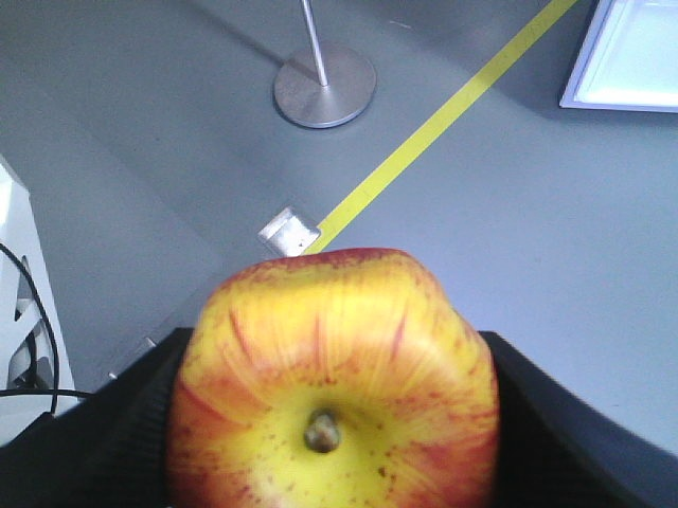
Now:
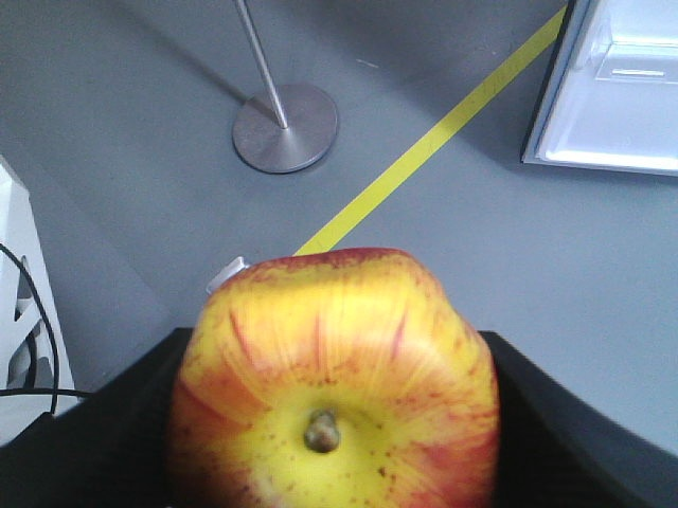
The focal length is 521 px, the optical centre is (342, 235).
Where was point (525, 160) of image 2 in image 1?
[564, 104]
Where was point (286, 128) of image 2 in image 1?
[326, 85]
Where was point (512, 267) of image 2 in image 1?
[555, 205]
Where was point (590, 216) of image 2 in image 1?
[627, 156]
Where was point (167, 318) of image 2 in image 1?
[222, 264]
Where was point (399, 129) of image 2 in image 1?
[436, 84]
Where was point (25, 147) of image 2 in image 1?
[68, 113]
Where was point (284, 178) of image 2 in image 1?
[326, 132]
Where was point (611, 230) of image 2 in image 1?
[648, 168]
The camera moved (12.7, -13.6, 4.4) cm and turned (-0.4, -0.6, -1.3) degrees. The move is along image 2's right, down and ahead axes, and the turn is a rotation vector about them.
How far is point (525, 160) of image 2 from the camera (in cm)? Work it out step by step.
Same point in image 1: (564, 104)
Lens distortion: small
Without the rotation = (564, 104) rotated by (0.4, 0.6, 1.3) degrees = (574, 105)
Disparity in y = 105 - 160 = -55 px
Pixels from centre = 105 - 235 = -130 px
Depth = (focal length * move down - pixels from centre * move ahead) / disparity = (521 * (-13.6) - (-130) * 4.4) / (-55) = (-7085.6 - (-572)) / (-55) = -6513.6 / (-55) = 118.4 cm
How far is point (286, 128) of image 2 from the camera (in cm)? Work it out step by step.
Same point in image 1: (326, 85)
Lens distortion: small
Without the rotation = (326, 85) rotated by (0.4, 0.6, 1.3) degrees = (335, 81)
Disparity in x = 335 - 286 = 49 px
Pixels from centre = 335 - 342 = -7 px
Depth = (focal length * move right - pixels from centre * move ahead) / disparity = (521 * 12.7 - (-7) * 4.4) / 49 = (6616.7 - (-30.8)) / 49 = 6647.5 / 49 = 135.7 cm
